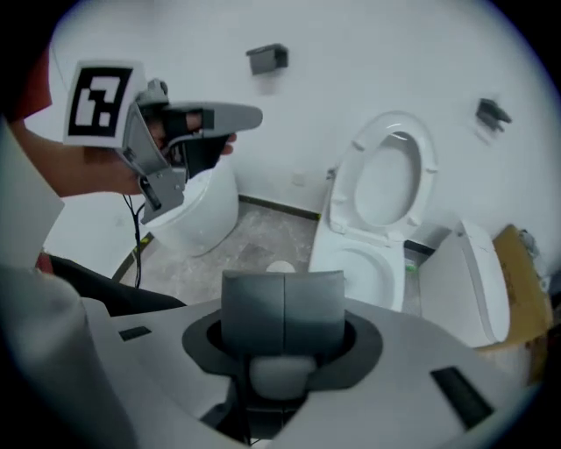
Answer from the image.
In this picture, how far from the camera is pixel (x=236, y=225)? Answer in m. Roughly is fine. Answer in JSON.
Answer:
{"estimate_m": 1.09}
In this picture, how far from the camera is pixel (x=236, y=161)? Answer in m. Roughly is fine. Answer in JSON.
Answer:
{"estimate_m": 0.97}
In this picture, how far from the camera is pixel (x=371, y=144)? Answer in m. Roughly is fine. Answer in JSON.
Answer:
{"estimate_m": 0.30}
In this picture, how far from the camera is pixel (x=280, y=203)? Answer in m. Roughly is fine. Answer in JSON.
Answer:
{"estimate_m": 1.11}
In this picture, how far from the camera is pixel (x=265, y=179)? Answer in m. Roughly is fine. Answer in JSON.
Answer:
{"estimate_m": 0.99}
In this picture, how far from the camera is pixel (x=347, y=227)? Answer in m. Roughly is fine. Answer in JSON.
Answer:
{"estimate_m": 0.47}
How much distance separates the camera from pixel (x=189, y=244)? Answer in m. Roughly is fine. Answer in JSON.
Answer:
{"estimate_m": 0.78}
